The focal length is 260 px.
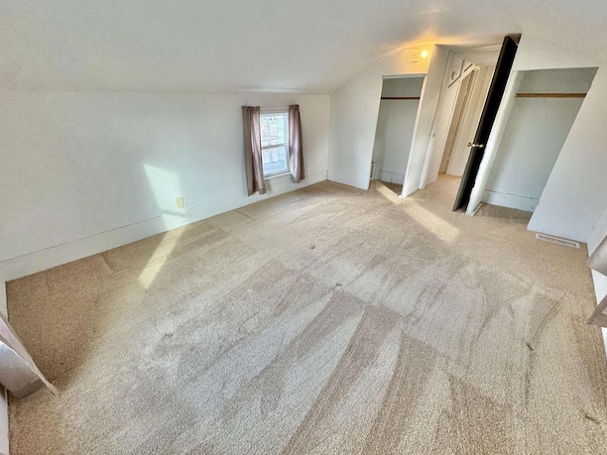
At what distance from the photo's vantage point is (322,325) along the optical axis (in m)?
1.78

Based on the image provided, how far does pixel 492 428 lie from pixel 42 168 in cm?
352

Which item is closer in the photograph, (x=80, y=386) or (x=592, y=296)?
(x=80, y=386)

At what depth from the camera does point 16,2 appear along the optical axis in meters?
1.26

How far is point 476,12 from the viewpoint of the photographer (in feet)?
6.73

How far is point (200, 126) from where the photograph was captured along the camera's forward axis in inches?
117

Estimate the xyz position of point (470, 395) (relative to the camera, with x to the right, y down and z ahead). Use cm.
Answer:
(89, 89, 136)

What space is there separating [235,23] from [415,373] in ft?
8.53

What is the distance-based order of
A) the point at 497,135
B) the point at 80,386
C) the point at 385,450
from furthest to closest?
the point at 497,135
the point at 80,386
the point at 385,450

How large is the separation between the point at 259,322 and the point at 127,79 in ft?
7.46

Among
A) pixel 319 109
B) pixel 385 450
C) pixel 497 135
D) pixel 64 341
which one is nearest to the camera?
pixel 385 450

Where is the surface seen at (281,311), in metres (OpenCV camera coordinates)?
(-0.16, 0.62, 1.90)

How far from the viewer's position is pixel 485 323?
1790mm

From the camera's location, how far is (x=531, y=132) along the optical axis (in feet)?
11.0

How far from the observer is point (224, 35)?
195 cm

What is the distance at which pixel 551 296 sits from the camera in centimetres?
202

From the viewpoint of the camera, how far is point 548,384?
4.63ft

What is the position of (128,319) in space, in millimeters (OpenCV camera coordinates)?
(-1251, 660, 1843)

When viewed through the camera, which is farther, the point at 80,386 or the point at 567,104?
the point at 567,104

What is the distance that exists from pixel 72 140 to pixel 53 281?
122 centimetres

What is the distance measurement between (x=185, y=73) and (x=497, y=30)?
9.78 feet

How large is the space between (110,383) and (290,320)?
1.08m

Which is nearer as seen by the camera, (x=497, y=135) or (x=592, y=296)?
(x=592, y=296)
